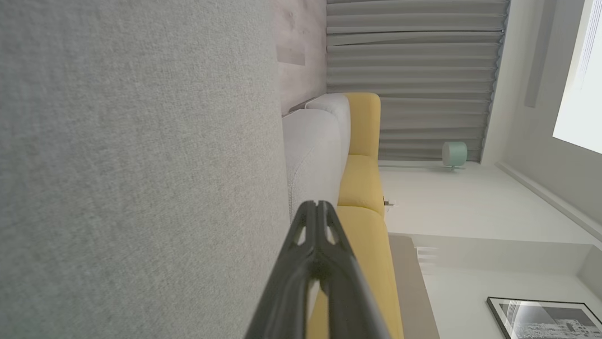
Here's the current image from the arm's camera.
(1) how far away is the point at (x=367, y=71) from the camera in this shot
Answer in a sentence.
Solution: The point at (x=367, y=71) appears at a camera distance of 11.5 ft.
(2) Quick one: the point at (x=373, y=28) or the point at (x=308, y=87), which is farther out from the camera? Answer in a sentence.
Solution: Between the point at (x=308, y=87) and the point at (x=373, y=28), the one lying at greater depth is the point at (x=373, y=28).
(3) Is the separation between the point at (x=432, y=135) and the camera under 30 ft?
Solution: yes
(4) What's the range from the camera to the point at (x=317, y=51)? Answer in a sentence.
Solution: The camera is separated from the point at (x=317, y=51) by 9.4 ft.
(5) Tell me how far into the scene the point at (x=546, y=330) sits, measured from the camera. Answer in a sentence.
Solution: The range from the camera to the point at (x=546, y=330) is 4.4 ft.
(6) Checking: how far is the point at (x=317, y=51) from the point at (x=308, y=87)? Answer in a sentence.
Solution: The actual distance between the point at (x=317, y=51) and the point at (x=308, y=87) is close to 2.1 ft.
